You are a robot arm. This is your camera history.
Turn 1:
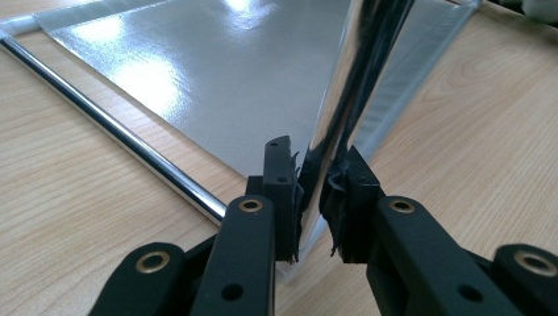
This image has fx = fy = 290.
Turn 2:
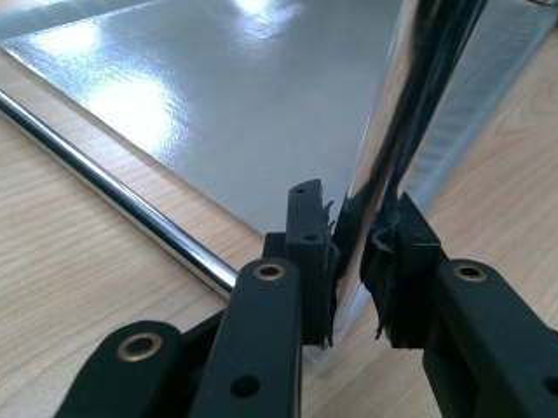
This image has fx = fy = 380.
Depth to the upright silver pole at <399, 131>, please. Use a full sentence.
The photo places the upright silver pole at <399, 131> at a depth of 72 millimeters.
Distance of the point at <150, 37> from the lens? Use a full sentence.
The camera is separated from the point at <150, 37> by 257 millimeters.
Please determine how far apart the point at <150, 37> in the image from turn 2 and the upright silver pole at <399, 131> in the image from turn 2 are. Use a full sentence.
The distance separating the point at <150, 37> in the image from turn 2 and the upright silver pole at <399, 131> in the image from turn 2 is roughly 236 millimeters.
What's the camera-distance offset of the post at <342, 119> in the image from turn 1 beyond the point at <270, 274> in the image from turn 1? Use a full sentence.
The additional distance from the camera to the post at <342, 119> in the image from turn 1, beyond the point at <270, 274> in the image from turn 1, is 23 millimeters.
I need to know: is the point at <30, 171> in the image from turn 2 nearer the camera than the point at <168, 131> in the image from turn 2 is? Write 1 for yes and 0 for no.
1
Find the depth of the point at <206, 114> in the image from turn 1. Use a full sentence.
Relative to the camera, the point at <206, 114> in the image from turn 1 sits at a depth of 187 millimeters.
